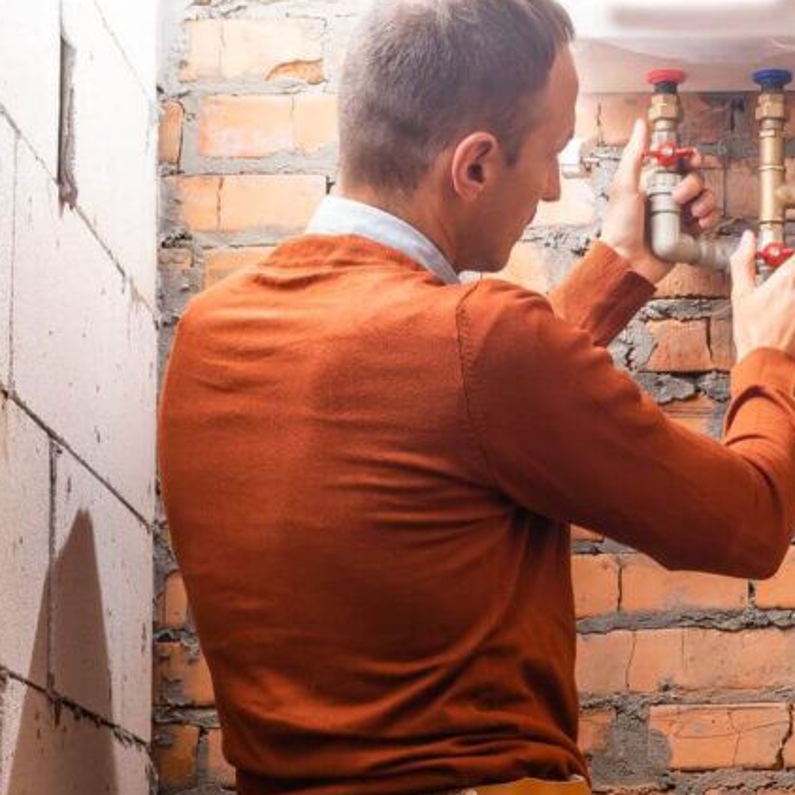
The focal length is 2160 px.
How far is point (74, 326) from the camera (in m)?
2.014
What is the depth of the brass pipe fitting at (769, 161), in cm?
230.5
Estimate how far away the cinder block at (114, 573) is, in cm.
206.6
